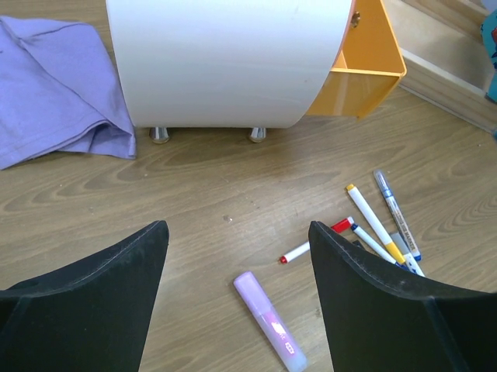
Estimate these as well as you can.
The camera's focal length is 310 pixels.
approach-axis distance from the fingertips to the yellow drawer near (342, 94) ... 0.17 m.
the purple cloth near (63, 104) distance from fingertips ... 0.29 m.
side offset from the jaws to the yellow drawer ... 0.09 m right.
